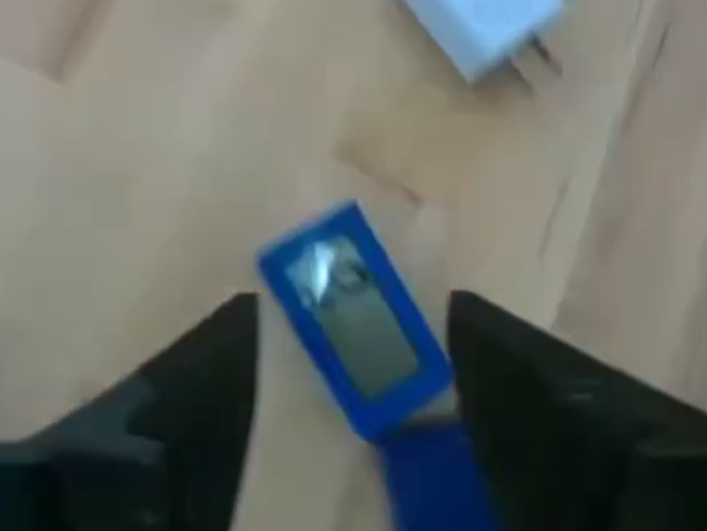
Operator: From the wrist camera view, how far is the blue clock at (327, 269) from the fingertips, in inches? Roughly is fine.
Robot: 3 inches
